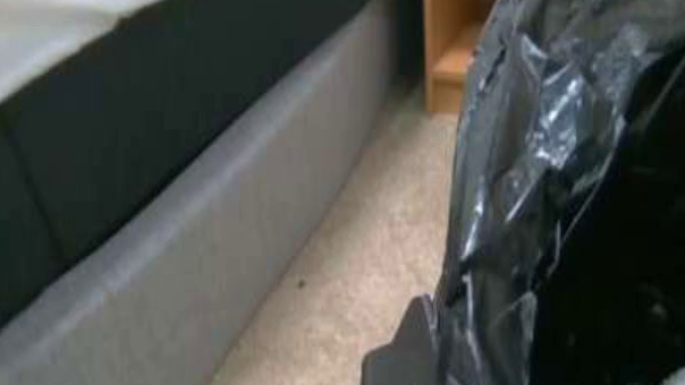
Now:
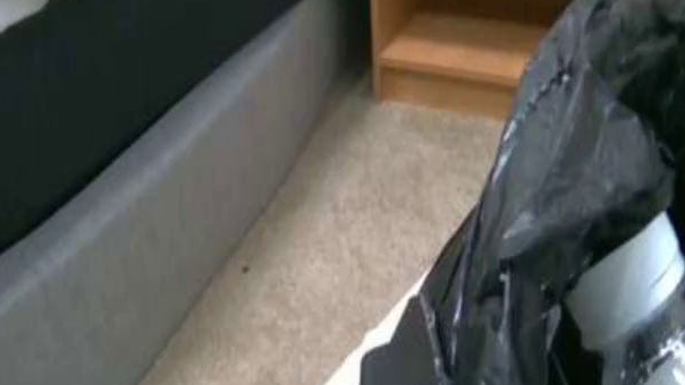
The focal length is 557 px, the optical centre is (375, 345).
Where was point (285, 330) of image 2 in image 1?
[342, 345]
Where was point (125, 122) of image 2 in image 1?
[188, 139]
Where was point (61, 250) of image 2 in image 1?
[127, 266]
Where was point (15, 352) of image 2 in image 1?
[83, 367]
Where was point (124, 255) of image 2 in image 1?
[186, 270]
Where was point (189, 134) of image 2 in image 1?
[249, 150]
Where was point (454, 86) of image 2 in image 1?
hidden
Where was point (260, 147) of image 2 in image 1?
[315, 163]
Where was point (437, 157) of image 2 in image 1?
hidden
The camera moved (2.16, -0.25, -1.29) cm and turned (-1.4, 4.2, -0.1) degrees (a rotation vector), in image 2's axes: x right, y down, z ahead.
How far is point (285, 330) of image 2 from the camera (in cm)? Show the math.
Same point in image 1: (342, 345)
Lens distortion: small
With the camera's turn undone = (342, 345) rotated by (1.4, -4.2, 0.1) degrees = (301, 331)
Shift in x = 301 − 285 = 16 px
Pixels from centre = 301 − 375 = -74 px
Depth = (focal length × move right − pixels from centre × move ahead) ÷ shift = (557 × 2.16 − (-74) × (-1.29)) ÷ 16 = (1203.12 − 95.46) ÷ 16 = 1107.66 ÷ 16 = 69.2 cm
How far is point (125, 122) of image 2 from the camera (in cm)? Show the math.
Same point in image 1: (188, 139)
Lens distortion: small, but non-square pixels can throw off triangulation
Depth by eye ≈ 56.3 cm
